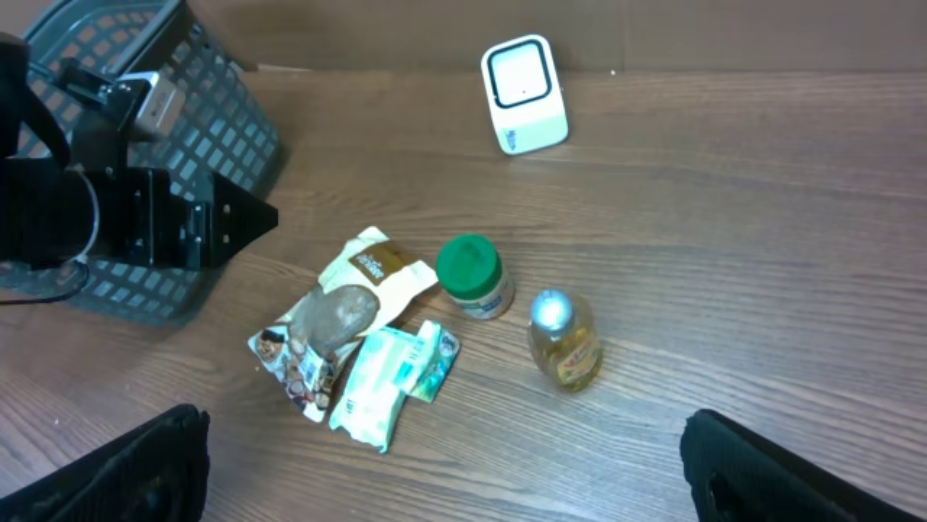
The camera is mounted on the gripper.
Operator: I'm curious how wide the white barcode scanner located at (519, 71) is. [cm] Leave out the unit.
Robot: 8.9
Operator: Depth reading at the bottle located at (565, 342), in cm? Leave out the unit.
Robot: 36.3
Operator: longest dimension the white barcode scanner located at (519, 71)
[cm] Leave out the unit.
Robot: 13.9
